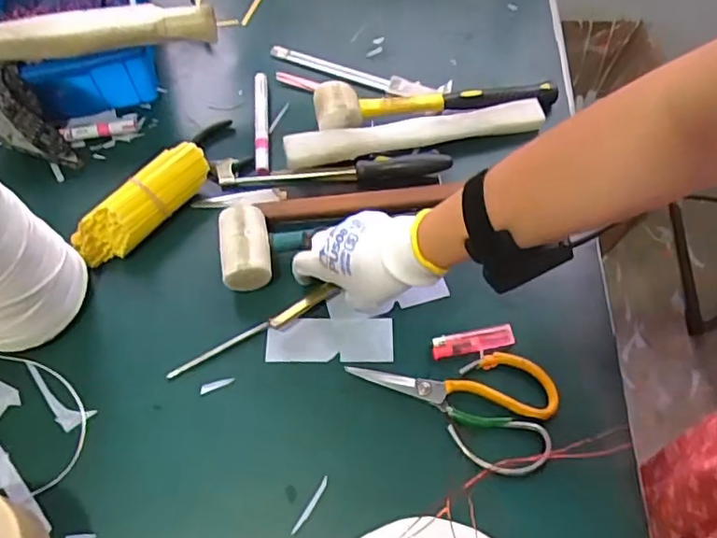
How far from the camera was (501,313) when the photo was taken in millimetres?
562

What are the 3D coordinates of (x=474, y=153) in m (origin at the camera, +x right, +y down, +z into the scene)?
(0.136, -0.135, 0.674)

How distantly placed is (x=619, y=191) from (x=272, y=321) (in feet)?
1.070

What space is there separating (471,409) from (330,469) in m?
0.135

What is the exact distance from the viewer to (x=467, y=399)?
0.516m

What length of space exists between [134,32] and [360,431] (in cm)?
46.7

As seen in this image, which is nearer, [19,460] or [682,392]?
[19,460]

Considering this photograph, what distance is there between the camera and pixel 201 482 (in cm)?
49.3

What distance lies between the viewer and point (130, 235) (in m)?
0.577

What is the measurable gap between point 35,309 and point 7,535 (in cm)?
18.7

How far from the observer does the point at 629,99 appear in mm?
327

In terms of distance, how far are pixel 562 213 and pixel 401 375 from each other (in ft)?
0.750

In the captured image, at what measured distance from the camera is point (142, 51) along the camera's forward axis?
63.0 centimetres

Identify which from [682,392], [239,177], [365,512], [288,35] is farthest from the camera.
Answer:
[682,392]

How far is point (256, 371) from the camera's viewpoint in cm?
53.5

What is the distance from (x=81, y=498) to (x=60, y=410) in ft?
0.268

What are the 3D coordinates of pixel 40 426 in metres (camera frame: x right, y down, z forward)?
(-0.283, 0.140, 0.511)

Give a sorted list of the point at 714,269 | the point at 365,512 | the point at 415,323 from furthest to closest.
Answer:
the point at 714,269 > the point at 415,323 > the point at 365,512

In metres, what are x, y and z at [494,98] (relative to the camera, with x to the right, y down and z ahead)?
(0.159, -0.199, 0.671)

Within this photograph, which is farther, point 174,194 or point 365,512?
point 174,194

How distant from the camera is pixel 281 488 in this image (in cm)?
48.9

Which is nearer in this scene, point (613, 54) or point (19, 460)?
point (19, 460)

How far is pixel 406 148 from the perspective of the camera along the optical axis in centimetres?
64.7
